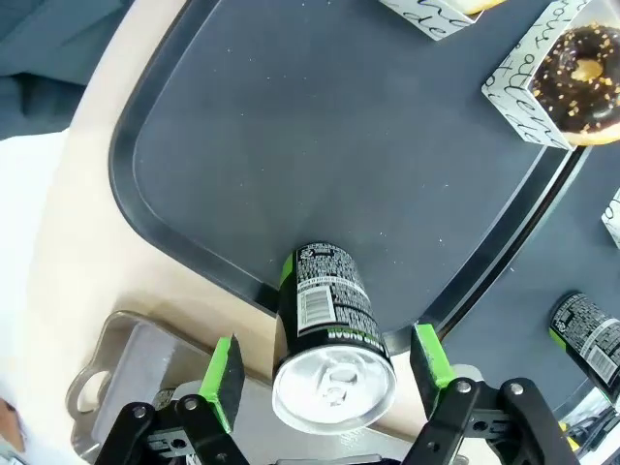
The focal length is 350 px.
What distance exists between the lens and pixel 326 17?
0.577ft

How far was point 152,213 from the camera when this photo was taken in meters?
0.218

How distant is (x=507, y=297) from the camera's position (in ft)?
0.847

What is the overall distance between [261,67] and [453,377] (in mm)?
189

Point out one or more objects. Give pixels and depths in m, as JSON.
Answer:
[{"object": "chocolate-sprinkle donut", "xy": [579, 77], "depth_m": 0.136}]

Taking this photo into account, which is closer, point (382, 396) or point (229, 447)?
point (229, 447)

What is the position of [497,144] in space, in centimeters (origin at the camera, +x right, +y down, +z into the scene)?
(12.4, -7.2, 21.0)

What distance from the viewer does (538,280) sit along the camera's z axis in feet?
0.833

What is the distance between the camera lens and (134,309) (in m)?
0.248

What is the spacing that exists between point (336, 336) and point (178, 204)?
143 millimetres

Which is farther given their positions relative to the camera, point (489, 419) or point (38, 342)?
point (38, 342)

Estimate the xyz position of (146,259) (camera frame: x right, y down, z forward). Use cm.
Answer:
(-12.3, 0.6, 23.3)

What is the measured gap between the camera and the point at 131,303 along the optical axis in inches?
9.69

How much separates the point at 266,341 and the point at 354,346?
146 mm

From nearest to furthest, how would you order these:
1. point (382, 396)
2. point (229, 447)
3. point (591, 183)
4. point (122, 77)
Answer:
point (229, 447) < point (382, 396) < point (122, 77) < point (591, 183)

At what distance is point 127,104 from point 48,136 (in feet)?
0.255

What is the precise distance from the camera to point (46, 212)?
213 millimetres

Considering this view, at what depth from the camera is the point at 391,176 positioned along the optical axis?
21.6cm
